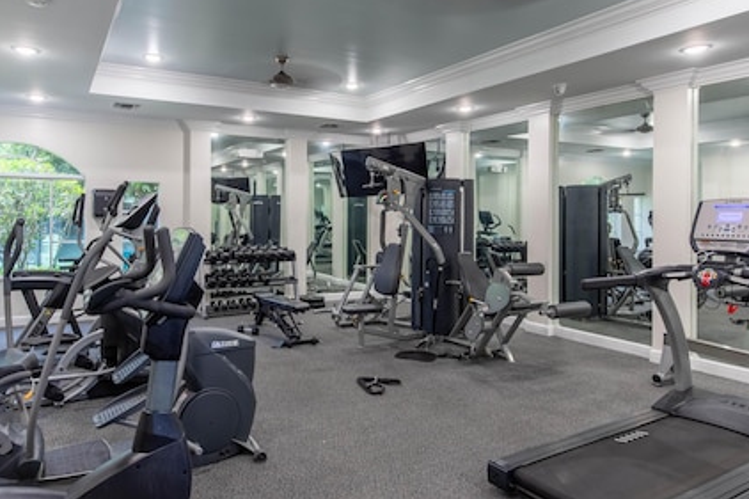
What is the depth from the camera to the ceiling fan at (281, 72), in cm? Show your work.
Edge pixels: (281, 53), (281, 87)
True size across the line of sight ≈ 35.3 cm
Size in the image = 87 − 53 = 34 px
Focal length ≈ 520 px
Depth = focal length × true size ÷ size in the image = 520 × 35.3 ÷ 34 = 539.9 cm
